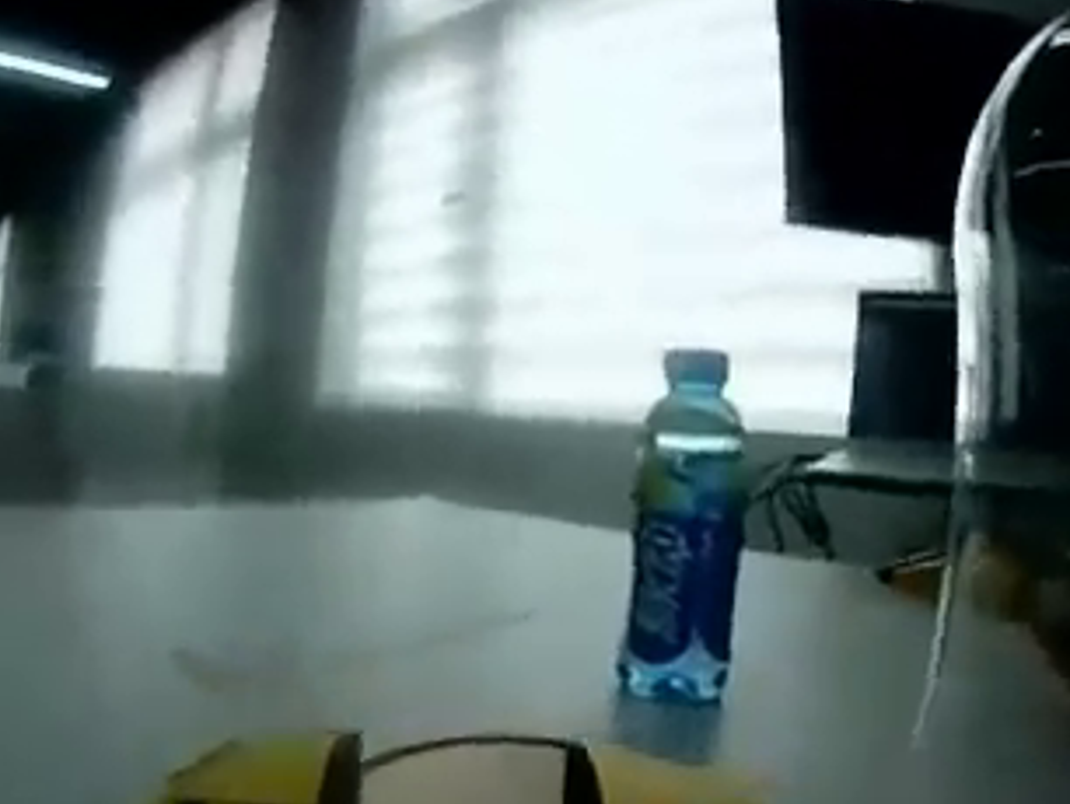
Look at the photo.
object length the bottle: 20.7 centimetres
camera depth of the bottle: 41.2 centimetres
